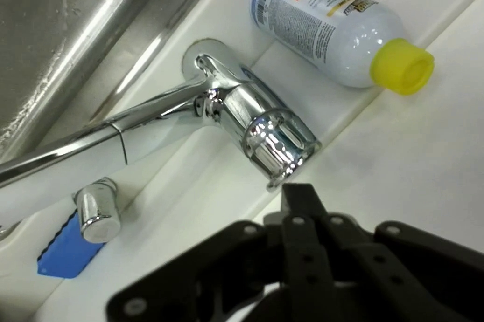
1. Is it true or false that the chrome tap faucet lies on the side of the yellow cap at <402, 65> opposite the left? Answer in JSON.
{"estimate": "false"}
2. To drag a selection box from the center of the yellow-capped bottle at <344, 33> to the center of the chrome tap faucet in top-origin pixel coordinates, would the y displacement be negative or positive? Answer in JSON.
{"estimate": "positive"}
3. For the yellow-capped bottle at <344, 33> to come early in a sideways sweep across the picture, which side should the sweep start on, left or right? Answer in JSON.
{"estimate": "right"}
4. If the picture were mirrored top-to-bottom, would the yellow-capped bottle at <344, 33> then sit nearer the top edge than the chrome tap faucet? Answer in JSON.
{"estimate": "no"}
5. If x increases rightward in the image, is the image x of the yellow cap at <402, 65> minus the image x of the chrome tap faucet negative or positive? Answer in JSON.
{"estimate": "positive"}
